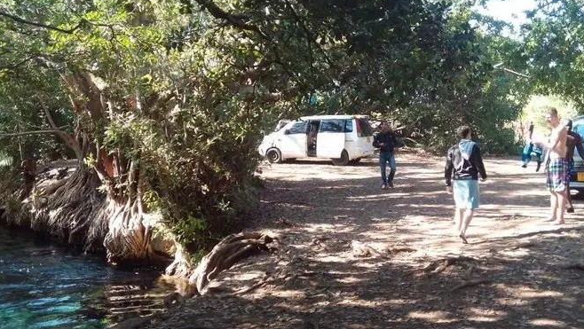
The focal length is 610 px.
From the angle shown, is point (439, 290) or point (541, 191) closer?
point (439, 290)

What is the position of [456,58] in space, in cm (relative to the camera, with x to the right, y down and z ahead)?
(147, -95, 555)

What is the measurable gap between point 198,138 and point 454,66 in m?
7.06

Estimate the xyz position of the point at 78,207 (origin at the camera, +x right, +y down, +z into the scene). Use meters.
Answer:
(-5.48, 1.11, 15.53)

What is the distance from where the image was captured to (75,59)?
38.0 feet

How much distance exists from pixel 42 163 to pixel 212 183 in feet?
31.7

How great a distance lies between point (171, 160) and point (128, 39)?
2801 millimetres

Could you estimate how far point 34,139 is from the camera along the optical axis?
19589mm

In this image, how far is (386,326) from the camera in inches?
239

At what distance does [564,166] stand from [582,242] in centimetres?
135

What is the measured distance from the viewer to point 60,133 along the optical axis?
15685mm

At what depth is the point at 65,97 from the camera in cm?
1557

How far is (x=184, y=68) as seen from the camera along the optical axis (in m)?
11.4

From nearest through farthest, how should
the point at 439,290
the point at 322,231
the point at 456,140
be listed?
the point at 439,290 < the point at 322,231 < the point at 456,140

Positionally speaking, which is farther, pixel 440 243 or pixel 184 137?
pixel 184 137

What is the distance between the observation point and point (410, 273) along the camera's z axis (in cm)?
792

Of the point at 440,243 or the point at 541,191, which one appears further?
the point at 541,191

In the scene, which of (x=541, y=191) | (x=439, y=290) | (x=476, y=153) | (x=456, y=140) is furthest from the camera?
(x=456, y=140)

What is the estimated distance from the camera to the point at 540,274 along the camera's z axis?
743 cm

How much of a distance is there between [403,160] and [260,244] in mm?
16738

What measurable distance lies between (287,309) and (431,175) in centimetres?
1445

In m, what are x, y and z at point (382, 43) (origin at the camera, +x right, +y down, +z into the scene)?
(0.81, -1.09, 5.55)

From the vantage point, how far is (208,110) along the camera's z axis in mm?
11757
